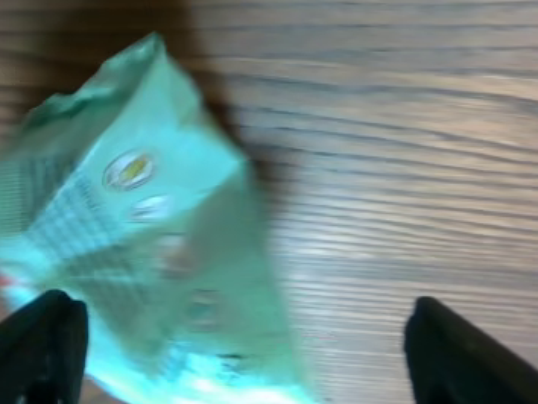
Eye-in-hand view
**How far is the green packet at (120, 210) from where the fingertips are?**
The gap is 3.8 centimetres.

